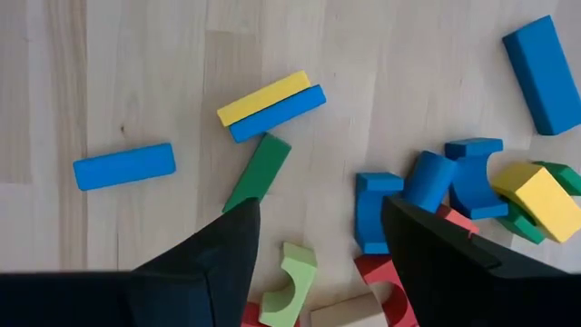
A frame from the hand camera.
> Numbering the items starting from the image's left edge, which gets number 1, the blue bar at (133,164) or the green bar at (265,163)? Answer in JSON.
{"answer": "the blue bar"}
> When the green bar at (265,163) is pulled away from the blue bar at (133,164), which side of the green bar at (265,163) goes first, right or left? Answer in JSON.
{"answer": "right"}
